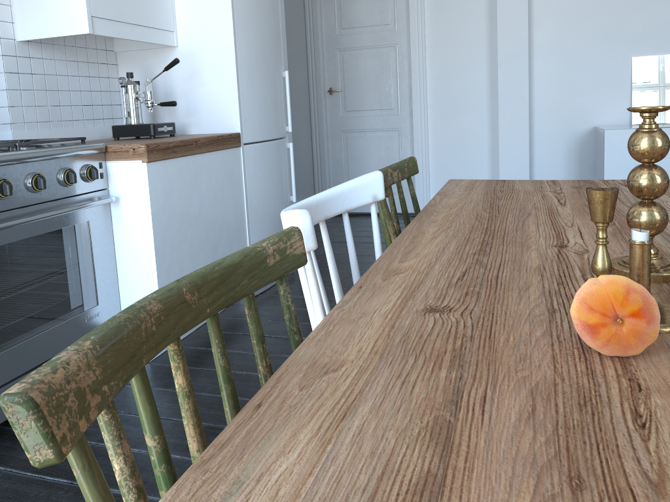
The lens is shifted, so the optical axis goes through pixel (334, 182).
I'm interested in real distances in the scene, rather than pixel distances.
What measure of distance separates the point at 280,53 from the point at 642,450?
317cm

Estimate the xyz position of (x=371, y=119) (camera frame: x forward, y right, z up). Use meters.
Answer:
(5.07, 0.32, 0.56)

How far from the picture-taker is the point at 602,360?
58 cm

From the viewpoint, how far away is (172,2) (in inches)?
115

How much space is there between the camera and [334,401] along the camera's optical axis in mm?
519

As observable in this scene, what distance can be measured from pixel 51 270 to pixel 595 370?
1.89m

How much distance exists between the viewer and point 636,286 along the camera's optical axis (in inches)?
22.8

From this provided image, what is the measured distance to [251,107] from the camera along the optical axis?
302cm

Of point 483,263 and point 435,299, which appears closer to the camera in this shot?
point 435,299

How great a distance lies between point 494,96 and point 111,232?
132 inches

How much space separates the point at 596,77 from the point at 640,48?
36 centimetres

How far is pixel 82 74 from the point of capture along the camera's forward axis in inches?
112

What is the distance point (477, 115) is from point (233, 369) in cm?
323

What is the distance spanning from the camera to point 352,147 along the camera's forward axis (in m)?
5.16

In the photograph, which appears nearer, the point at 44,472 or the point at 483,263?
the point at 483,263

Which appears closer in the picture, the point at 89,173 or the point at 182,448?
the point at 182,448

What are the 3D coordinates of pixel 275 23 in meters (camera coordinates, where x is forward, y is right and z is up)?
(3.32, -0.34, 0.92)

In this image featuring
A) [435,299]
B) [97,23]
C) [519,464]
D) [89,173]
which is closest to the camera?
[519,464]

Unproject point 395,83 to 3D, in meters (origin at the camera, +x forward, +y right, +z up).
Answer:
(4.97, 0.52, 0.86)

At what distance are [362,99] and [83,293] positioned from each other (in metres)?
3.36

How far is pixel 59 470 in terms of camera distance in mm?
1627

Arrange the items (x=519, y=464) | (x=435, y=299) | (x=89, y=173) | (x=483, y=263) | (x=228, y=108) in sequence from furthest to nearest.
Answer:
(x=228, y=108) → (x=89, y=173) → (x=483, y=263) → (x=435, y=299) → (x=519, y=464)

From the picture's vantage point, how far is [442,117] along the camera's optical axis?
15.8ft
